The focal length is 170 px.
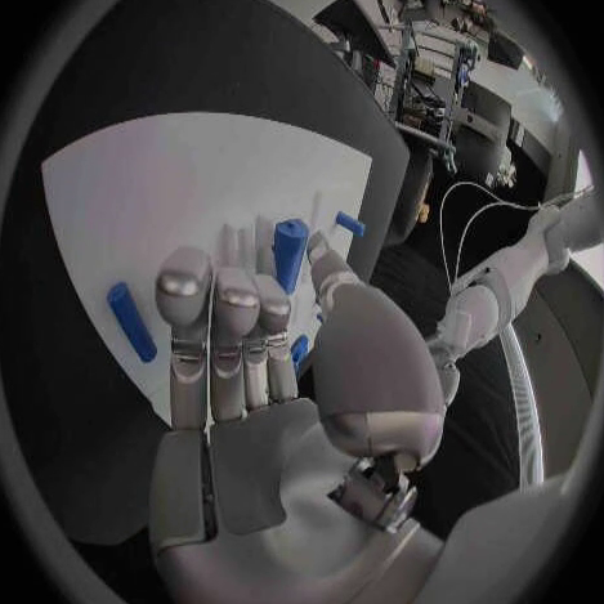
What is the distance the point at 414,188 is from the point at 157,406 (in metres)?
1.638

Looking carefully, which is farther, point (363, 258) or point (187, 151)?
point (363, 258)

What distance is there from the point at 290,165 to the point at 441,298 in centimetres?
254.6

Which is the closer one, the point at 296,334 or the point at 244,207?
the point at 244,207

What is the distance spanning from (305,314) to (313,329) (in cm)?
8.4

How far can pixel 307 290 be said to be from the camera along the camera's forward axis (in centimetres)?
26.8

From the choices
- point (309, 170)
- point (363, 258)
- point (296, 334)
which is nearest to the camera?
point (309, 170)

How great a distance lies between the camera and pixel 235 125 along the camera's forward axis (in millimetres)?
86

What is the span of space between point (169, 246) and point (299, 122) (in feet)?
0.441

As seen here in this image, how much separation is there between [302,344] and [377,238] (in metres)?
0.405

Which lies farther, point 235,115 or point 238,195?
point 238,195

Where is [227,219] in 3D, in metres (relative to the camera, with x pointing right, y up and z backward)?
(-0.056, 0.050, -0.117)

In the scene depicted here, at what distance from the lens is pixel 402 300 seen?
1.624m

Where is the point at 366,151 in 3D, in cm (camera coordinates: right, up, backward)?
(10.7, 19.7, -23.1)

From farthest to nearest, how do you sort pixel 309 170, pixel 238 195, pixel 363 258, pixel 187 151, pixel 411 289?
pixel 411 289 > pixel 363 258 > pixel 309 170 > pixel 238 195 > pixel 187 151

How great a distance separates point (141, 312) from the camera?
8.9cm

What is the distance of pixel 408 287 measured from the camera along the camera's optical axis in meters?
1.815

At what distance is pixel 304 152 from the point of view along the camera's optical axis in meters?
0.141

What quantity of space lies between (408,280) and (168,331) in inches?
91.48

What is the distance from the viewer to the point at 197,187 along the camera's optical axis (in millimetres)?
89

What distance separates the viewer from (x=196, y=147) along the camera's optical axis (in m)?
0.076

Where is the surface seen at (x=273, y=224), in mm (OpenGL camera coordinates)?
(-26, 58, -155)

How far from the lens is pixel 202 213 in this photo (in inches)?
3.94
